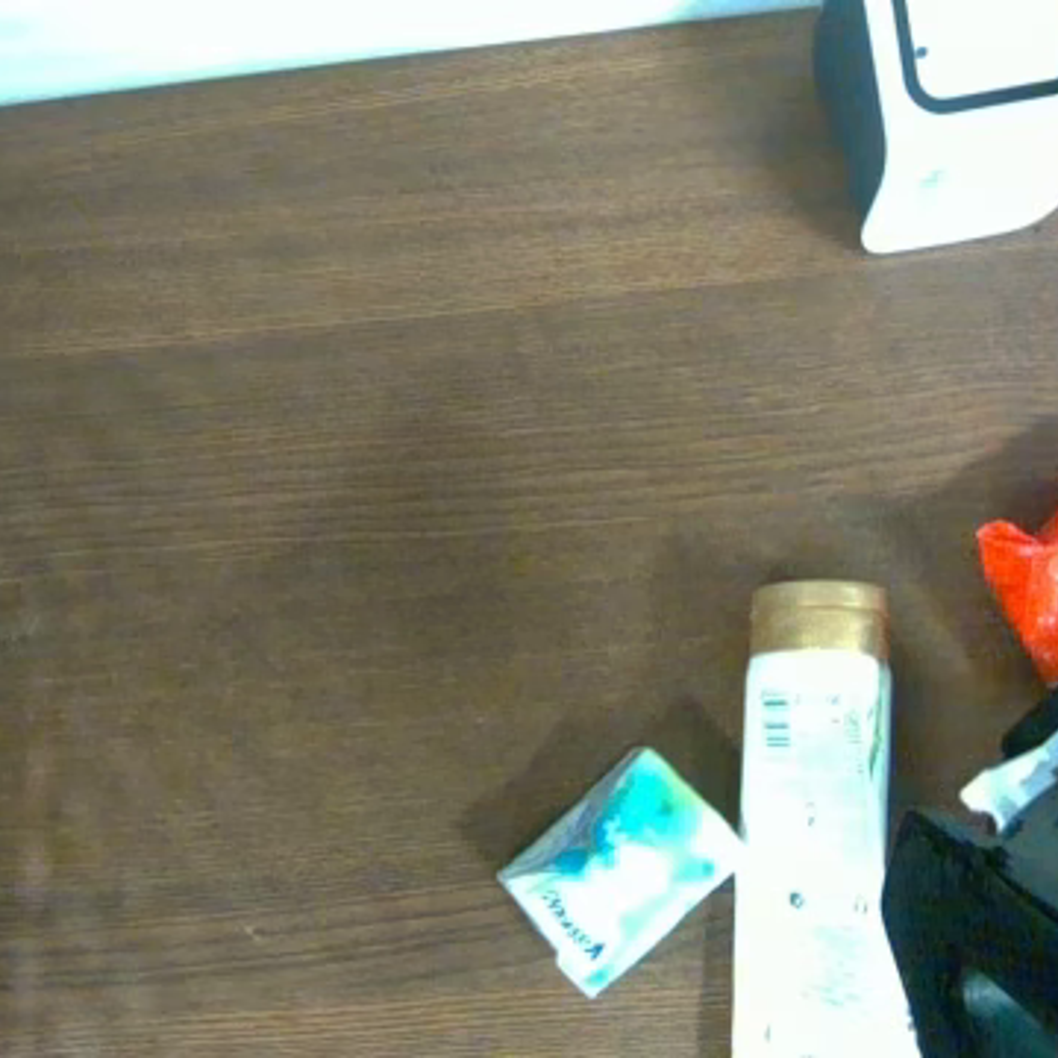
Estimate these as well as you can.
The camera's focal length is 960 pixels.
Q: Put a dot at the midpoint of the small green tissue packet @ (639, 850) and the tan cap @ (815, 615): is the tan cap @ (815, 615) to the dot's right or left?
A: Right
Q: Between saying the tan cap @ (815, 615) is on the photo's right and saying it is on the photo's left, which is the mistake, the second or the first?
A: The second
Q: Which of the tan cap @ (815, 615) or the small green tissue packet @ (639, 850) leaves more empty space between itself and the bottom of the image?
A: The tan cap
